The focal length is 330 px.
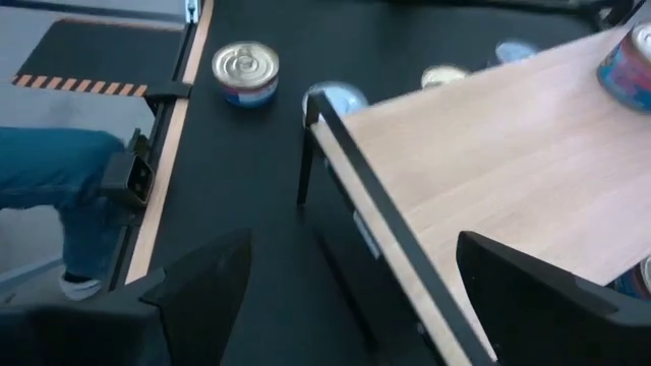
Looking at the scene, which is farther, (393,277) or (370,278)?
(370,278)

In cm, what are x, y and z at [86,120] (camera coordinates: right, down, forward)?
(-104.5, -28.3, 142.1)

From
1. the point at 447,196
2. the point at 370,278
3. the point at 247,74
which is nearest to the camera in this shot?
the point at 447,196

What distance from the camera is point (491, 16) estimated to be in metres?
0.62

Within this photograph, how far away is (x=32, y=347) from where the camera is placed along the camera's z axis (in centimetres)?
3.5

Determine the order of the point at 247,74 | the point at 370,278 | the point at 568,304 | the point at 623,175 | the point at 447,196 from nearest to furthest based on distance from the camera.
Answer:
the point at 568,304 → the point at 447,196 → the point at 623,175 → the point at 370,278 → the point at 247,74

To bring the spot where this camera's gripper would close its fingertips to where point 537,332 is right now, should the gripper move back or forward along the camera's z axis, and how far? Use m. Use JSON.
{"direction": "back", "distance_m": 0.037}

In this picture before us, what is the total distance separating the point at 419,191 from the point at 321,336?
0.594 feet

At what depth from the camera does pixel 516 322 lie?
0.08m

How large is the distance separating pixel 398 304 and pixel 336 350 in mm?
79

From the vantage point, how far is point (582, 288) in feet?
0.22

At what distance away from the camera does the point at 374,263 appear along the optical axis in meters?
0.36

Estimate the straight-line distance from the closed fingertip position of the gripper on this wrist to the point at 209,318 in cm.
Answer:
5.2

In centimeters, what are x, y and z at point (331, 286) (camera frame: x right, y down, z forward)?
(0.4, 10.6, 34.7)

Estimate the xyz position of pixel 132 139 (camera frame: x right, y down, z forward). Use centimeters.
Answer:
(-21.8, -5.1, 36.8)

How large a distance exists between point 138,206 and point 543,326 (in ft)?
1.24

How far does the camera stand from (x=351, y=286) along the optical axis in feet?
1.14

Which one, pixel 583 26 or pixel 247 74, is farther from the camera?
pixel 583 26

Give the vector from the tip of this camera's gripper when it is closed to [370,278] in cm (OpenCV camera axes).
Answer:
(3.7, 8.1, 24.5)

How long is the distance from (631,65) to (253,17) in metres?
0.50

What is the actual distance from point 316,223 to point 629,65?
1.094ft

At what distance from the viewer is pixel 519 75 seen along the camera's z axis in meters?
0.32

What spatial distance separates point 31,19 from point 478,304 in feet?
7.94

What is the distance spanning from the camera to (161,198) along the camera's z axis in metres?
0.38

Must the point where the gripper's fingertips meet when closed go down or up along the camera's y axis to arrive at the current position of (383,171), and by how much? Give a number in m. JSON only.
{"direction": "up", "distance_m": 0.029}

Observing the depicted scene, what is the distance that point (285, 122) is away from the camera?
1.466ft

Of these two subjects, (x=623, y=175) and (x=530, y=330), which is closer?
(x=530, y=330)
